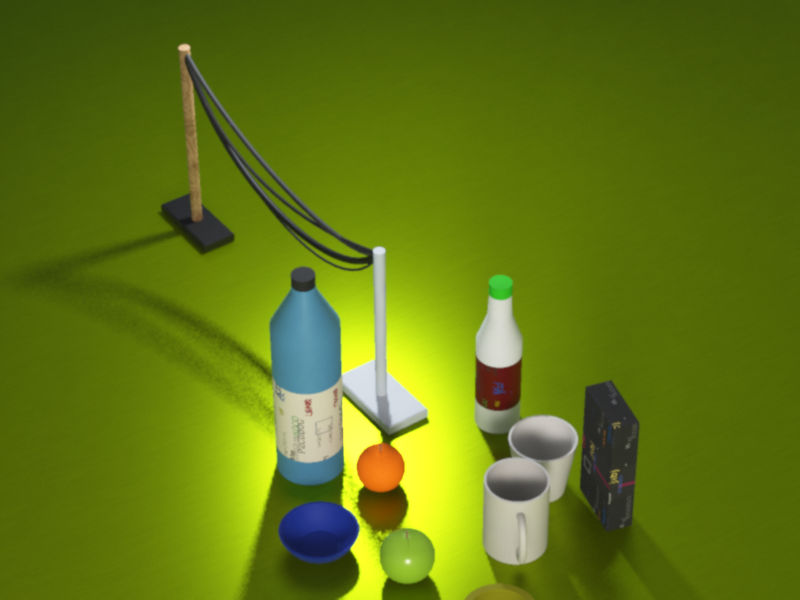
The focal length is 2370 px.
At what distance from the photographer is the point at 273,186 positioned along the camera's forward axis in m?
3.54

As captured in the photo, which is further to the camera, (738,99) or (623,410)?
(738,99)

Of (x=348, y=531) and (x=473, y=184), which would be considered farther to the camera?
(x=473, y=184)

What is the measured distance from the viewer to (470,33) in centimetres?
385.6

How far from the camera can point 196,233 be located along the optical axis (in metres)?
3.42

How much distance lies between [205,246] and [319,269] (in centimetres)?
17.0

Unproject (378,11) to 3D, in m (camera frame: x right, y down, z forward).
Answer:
(-0.036, -0.477, 3.910)

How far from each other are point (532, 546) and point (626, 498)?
13.4 cm

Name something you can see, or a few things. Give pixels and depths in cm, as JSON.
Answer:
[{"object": "box", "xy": [609, 455], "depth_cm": 289.0}, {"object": "bottle", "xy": [498, 362], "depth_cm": 303.1}]

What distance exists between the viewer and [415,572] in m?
2.86

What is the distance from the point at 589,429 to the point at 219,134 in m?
0.70

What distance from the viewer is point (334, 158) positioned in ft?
11.78

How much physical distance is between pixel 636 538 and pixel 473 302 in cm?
50.5

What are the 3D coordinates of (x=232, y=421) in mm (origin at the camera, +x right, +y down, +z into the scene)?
(-222, 161, 3131)

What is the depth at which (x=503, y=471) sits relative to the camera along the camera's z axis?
2927 mm

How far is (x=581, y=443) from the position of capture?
3093 mm

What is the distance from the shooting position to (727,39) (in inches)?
151.09

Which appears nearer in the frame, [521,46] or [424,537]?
[424,537]
